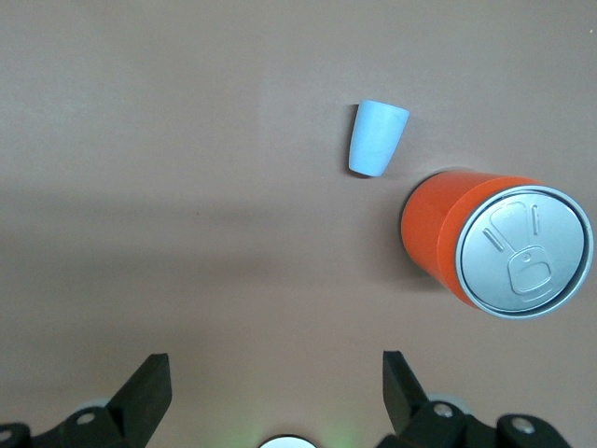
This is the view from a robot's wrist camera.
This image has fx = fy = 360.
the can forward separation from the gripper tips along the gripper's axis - 25.8 centimeters
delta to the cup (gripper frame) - right by 12.9 centimeters, up by 14.4 centimeters and forward by 39.5 centimeters
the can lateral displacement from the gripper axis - right by 24.7 centimeters
